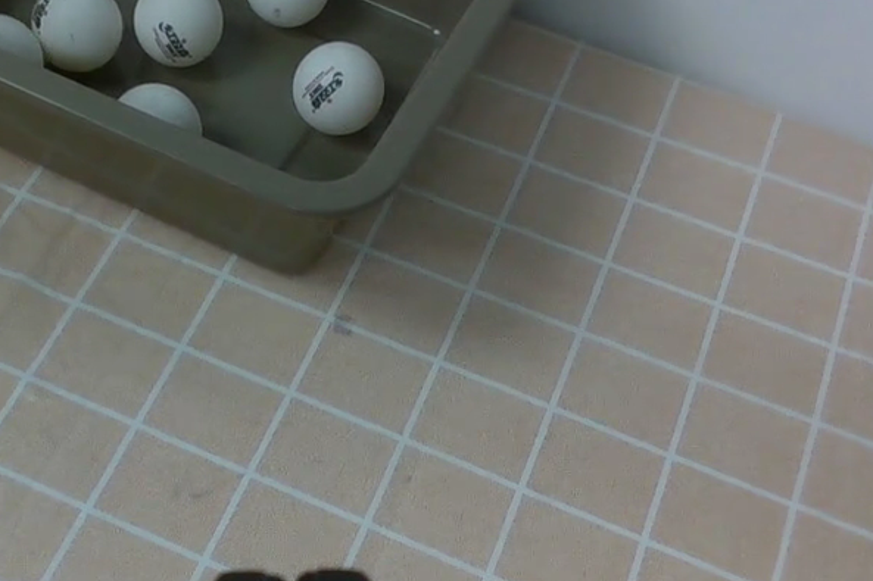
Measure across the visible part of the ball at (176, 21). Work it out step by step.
Real size: about 4.0 cm
Endpoints: (133, 21), (223, 21)
Size in the image = 223 - 133 = 90 px
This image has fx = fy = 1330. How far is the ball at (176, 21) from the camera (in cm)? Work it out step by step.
Depth = focal length * real size / size in the image = 1330 * 4.0 / 90 = 59.1 cm
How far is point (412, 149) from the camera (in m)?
0.477
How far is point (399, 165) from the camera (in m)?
0.472
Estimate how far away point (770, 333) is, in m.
0.551
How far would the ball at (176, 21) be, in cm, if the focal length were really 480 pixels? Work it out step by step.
Depth = focal length * real size / size in the image = 480 * 4.0 / 90 = 21.3 cm
